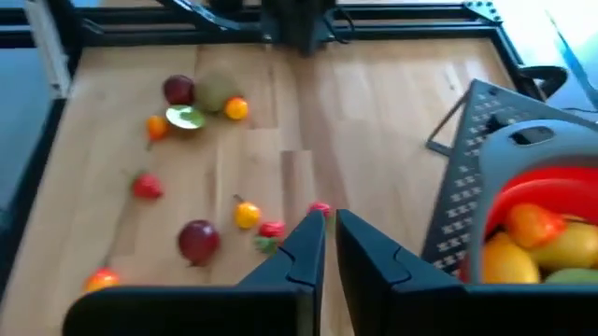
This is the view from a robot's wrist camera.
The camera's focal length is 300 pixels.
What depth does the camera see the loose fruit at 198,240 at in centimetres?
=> ~33.4 centimeters
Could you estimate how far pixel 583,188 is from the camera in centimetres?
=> ~21.4 centimeters
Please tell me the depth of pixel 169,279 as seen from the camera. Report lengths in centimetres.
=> ~35.1 centimeters
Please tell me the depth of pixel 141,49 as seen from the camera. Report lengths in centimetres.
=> ~50.9 centimeters
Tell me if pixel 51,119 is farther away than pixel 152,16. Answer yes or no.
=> no
